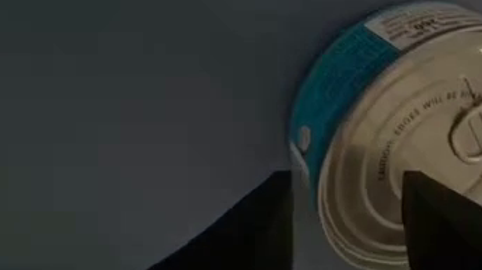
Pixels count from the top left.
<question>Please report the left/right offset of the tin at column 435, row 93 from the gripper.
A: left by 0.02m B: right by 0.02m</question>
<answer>B</answer>
